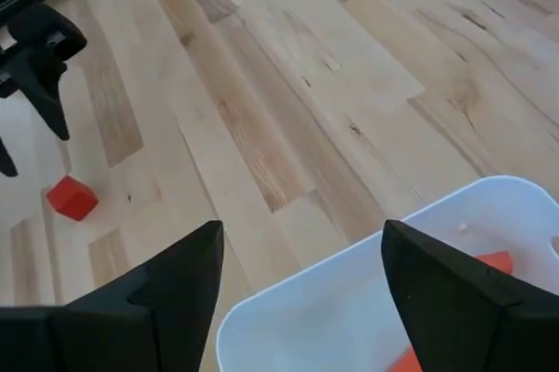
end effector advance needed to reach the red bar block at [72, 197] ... 223 mm
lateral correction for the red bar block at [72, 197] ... left
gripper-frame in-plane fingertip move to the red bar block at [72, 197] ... 208 mm to the left and 86 mm down
